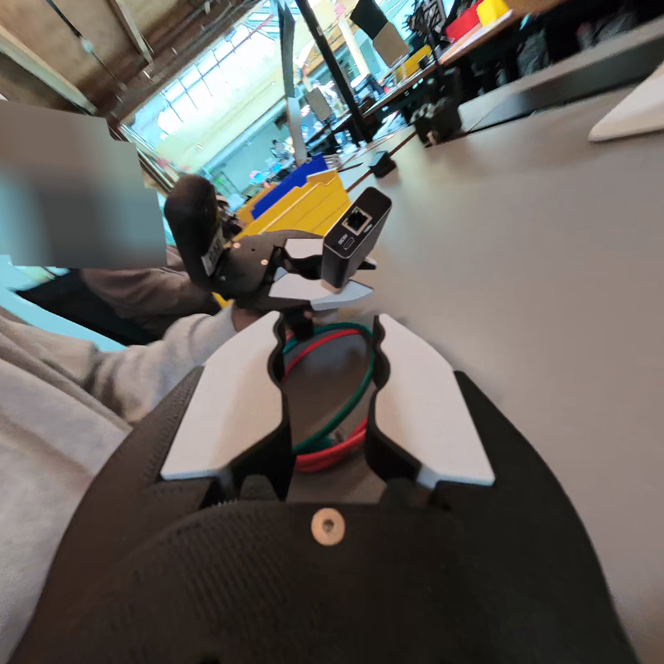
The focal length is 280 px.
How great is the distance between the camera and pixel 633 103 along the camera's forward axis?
27.3cm

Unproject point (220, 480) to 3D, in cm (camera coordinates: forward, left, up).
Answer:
(6.2, 2.5, -3.3)

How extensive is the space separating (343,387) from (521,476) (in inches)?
7.32

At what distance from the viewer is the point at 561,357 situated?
0.159 meters

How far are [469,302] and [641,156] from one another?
0.179m

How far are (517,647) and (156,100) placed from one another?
23.478 ft

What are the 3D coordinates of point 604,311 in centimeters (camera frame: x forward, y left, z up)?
(16.2, -15.6, 1.2)

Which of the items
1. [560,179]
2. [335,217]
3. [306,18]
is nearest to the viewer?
[560,179]

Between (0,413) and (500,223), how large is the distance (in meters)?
0.474

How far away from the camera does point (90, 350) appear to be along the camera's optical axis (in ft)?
1.277

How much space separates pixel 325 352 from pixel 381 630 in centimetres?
26.2

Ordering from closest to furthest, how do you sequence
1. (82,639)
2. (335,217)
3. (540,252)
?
(82,639), (540,252), (335,217)

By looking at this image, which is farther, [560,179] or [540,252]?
[560,179]

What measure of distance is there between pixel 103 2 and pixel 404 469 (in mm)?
5958

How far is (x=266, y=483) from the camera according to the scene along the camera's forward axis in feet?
0.197

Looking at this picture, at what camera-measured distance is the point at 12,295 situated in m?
3.008

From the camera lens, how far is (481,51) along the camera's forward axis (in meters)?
1.640

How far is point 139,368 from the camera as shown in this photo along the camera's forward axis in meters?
0.362

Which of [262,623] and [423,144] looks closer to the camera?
[262,623]

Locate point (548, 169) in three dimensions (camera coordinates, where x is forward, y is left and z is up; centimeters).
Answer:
(29.0, -22.1, 16.5)

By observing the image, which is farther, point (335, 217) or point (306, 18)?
point (306, 18)

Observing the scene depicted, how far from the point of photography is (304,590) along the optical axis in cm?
4.3

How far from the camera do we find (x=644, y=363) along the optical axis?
0.445 feet
